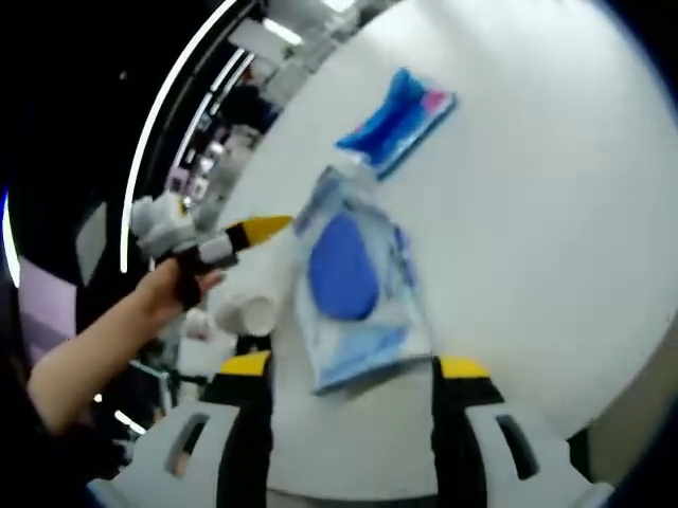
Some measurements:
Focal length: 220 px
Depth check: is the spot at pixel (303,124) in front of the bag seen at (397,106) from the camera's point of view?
no
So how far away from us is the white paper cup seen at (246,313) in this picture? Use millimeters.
267 mm
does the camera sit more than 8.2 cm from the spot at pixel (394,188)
yes
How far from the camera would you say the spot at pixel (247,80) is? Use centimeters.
363.5 cm
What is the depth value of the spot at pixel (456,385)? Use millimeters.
73 mm
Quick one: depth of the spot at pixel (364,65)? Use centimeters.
37.4 cm
